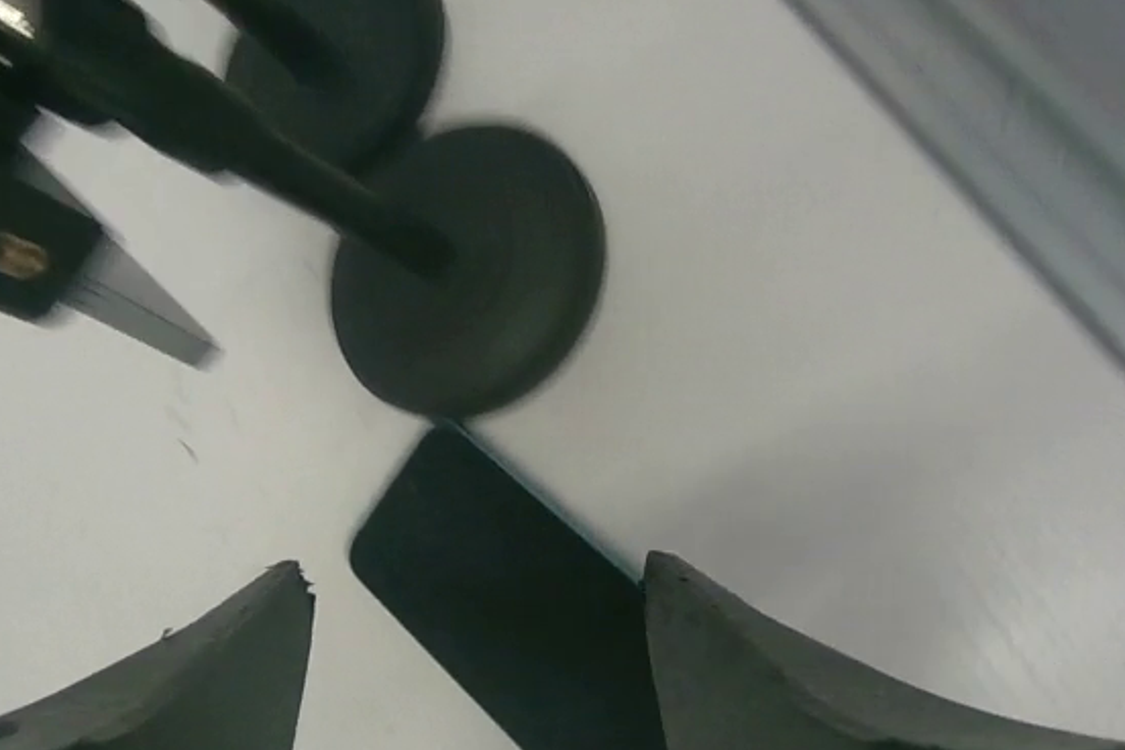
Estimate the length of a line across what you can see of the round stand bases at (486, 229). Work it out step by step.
True size: about 10.8 cm
Opposite edges: (407, 409), (530, 132)
Size in pixels = sqrt((530 - 407)^2 + (409 - 132)^2) = 303 px
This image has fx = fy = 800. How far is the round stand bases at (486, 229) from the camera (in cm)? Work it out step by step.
Depth = focal length * true size / size in pixels = 800 * 10.8 / 303 = 28.5 cm
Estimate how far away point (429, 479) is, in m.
0.29
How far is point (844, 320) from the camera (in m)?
0.24
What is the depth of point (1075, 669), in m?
0.20
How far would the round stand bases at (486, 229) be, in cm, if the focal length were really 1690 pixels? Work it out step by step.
Depth = focal length * true size / size in pixels = 1690 * 10.8 / 303 = 60.2 cm
